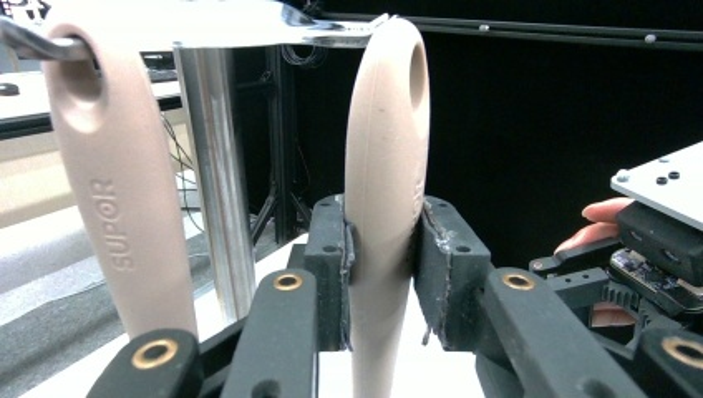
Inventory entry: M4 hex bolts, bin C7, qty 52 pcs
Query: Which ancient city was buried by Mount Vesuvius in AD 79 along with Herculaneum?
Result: Pompeii
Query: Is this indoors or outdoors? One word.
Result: Indoors
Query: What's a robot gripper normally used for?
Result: It's used to grasp and hold objects so they can be moved or worked with.
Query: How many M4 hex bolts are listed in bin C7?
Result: 52 pcs
Query: please estimate depth for the clamped beige turner handle at (382, 166)
A rough figure will do.
Result: approximately 9 cm
Query: Pick the farther one: the point at (589, 239) or the point at (470, 373).
Result: the point at (470, 373)
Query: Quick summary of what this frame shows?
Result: A dark gripper holds a beige utensil handle upright, with a similar beige handle hanging to its left and part of a hand visible at the right.
Query: Is the point at (224, 55) nearer the camera than the point at (259, 140) is?
Result: yes
